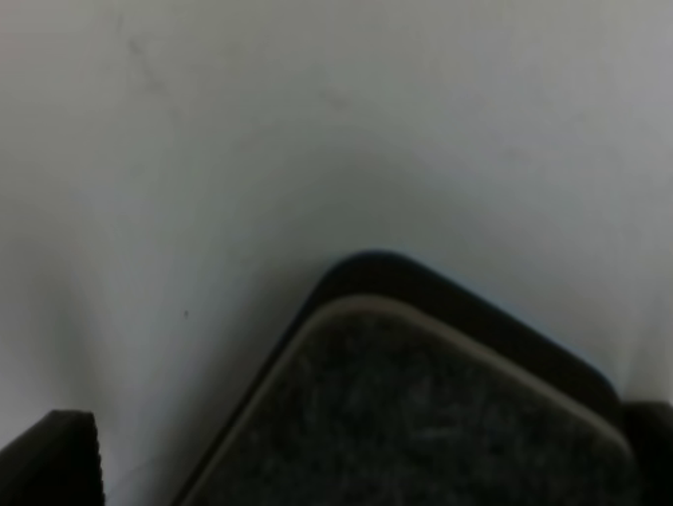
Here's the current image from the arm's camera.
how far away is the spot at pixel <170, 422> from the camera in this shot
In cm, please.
12.2 cm
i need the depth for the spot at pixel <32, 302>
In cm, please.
11.8 cm
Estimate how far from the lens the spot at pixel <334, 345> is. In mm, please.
95 mm
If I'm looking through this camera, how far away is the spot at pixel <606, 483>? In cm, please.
9.5 cm
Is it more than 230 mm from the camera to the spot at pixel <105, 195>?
nope
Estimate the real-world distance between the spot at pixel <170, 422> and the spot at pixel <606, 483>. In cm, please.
6.2 cm
